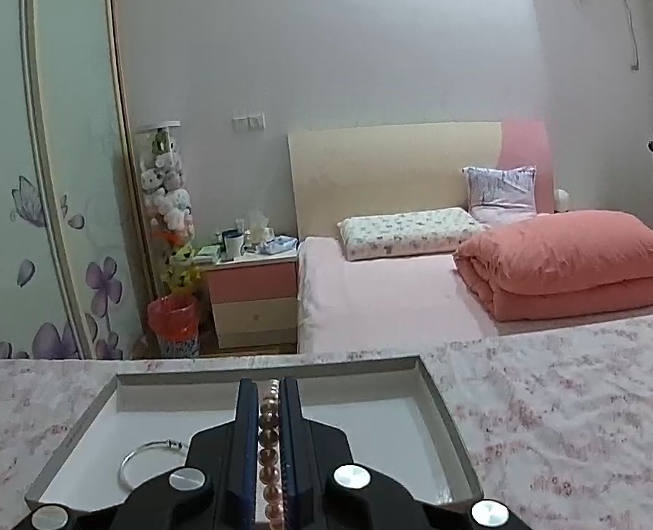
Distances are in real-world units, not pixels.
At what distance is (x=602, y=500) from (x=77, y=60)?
2271 mm

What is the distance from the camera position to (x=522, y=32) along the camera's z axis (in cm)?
217.9

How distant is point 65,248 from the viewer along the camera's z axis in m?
1.532

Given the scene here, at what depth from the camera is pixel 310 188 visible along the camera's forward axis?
2.292 metres

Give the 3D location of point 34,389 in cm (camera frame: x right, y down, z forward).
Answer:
(-36.5, 15.9, 45.9)

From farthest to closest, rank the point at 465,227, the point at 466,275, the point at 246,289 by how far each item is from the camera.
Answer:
the point at 246,289 → the point at 465,227 → the point at 466,275

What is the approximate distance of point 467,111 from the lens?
2.285m

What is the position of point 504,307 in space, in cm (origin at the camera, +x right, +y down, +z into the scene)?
(53.6, 12.3, 125.8)

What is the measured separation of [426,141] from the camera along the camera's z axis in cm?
226.3

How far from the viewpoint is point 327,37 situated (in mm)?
2163

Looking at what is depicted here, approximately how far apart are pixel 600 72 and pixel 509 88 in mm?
743

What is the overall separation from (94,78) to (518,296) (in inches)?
82.20

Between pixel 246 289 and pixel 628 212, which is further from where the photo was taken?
pixel 628 212

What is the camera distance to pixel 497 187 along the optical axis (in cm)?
220.4

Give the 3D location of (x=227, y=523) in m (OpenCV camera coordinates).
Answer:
(-0.016, 0.045, 0.067)

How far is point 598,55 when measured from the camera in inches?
87.18

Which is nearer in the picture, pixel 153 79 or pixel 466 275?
pixel 466 275

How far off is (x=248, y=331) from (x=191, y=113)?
1.203 m

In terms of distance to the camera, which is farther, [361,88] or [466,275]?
[361,88]

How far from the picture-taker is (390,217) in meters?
2.207

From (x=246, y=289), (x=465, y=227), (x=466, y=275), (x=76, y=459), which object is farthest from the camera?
(x=246, y=289)

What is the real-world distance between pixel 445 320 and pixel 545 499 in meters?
1.055

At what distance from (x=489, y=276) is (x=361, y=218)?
94.3 cm
